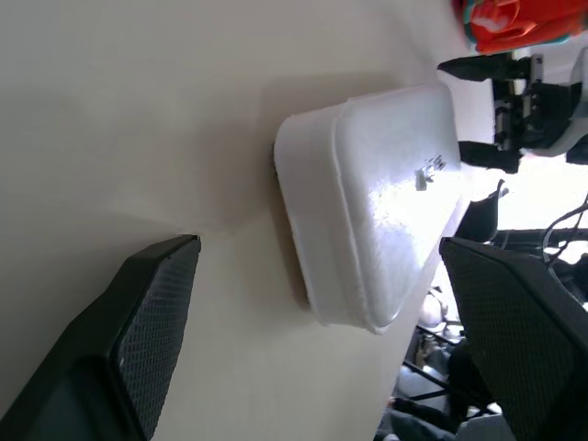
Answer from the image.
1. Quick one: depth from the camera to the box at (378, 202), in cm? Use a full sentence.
The z-distance from the camera to the box at (378, 202) is 11.9 centimeters.
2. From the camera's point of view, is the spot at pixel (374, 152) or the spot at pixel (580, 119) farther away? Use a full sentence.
Depth comparison of the spot at pixel (580, 119) and the spot at pixel (374, 152): the farther is the spot at pixel (580, 119).
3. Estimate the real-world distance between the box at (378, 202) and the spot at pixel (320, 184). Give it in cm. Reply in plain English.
Straight-line distance, the box at (378, 202) to the spot at pixel (320, 184): 2.2 centimeters.
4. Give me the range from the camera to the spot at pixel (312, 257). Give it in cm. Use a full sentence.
Judging by eye, the spot at pixel (312, 257) is 12.4 centimeters from the camera.
